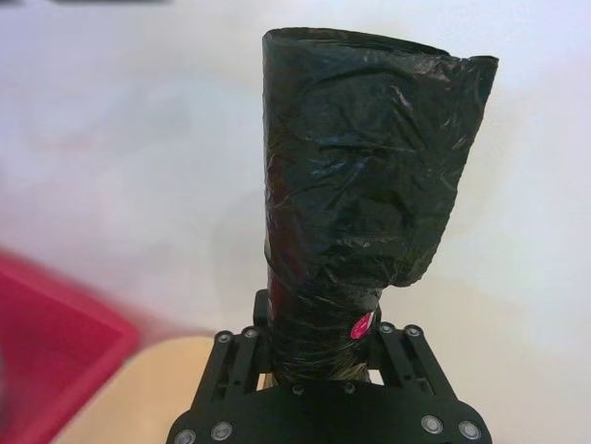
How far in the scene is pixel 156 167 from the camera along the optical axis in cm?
25.3

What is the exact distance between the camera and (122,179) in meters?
0.264

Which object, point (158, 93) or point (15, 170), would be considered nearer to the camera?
point (158, 93)

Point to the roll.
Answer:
(361, 194)

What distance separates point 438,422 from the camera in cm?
9.8

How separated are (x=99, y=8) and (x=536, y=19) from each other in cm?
22.2

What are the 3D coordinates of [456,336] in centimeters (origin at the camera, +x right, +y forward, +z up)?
(10.1, 23.6, -7.2)

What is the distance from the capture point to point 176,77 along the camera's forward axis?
0.220 meters

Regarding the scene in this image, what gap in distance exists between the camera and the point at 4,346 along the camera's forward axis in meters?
0.312

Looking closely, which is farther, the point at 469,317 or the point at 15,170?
the point at 15,170

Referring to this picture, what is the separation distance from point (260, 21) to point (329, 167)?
0.458 feet

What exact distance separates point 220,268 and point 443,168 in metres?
0.217

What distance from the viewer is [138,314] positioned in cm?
31.5

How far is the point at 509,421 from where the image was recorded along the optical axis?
0.250 meters

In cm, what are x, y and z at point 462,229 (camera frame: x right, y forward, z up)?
(9.0, 20.3, -0.4)

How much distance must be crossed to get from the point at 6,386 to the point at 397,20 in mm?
362

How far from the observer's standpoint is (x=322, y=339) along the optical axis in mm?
121

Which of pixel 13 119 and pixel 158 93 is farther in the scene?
pixel 13 119
